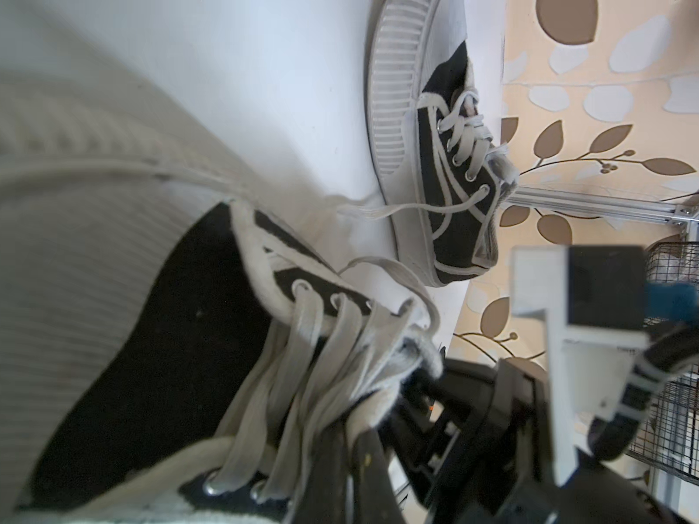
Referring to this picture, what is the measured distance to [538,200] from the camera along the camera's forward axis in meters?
0.773

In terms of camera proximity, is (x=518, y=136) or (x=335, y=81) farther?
(x=518, y=136)

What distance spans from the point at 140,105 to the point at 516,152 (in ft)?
2.584

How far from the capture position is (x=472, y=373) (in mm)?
173

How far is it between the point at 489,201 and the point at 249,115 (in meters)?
0.177

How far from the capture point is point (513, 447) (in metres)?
0.138

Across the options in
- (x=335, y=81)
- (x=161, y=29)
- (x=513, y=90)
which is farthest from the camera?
(x=513, y=90)

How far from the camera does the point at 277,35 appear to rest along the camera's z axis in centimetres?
11.6

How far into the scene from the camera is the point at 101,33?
0.074 meters

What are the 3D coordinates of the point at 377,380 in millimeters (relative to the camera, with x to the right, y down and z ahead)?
(9, 35, 92)

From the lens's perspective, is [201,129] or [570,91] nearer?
[201,129]

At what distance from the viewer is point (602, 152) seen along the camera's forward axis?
0.607 meters

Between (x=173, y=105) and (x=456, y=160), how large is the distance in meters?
0.179

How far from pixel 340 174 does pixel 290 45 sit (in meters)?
0.069

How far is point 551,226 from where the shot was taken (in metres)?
0.762

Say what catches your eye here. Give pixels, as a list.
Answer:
- white laces (310,327)

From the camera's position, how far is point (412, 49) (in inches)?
6.23

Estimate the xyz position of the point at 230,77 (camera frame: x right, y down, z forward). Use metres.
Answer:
(-0.043, -0.062, 0.104)
